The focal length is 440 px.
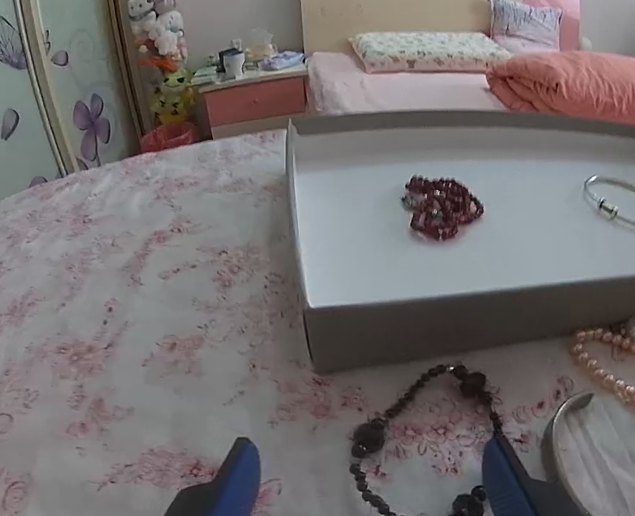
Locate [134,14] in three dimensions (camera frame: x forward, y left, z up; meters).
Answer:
(1.666, 0.846, 1.130)

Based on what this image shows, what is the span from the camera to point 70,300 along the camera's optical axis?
23.1cm

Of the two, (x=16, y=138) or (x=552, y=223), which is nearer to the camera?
(x=552, y=223)

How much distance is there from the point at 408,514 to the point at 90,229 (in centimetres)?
28.2

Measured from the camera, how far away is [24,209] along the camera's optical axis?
0.357 meters

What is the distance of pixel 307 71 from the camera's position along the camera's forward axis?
1806 mm

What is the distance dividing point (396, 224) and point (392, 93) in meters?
1.329

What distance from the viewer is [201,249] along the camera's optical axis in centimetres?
25.2

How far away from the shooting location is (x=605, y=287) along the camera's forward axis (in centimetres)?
15.3

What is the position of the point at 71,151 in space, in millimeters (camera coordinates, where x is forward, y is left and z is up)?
(1367, 873, 409)

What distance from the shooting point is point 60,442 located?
6.07 inches

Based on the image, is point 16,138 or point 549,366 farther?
point 16,138

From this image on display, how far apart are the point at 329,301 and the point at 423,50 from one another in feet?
5.789

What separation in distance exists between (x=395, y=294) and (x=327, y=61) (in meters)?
1.889

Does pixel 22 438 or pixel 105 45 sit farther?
pixel 105 45

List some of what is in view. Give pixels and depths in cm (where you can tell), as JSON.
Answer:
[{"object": "thin silver bangle", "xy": [609, 208]}, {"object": "dark bead bracelet", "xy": [368, 437]}, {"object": "red bead bracelet", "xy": [444, 210]}, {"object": "grey box", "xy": [519, 307], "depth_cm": 15.6}]

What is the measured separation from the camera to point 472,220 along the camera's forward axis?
0.815 feet

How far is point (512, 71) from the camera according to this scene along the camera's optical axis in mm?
1301
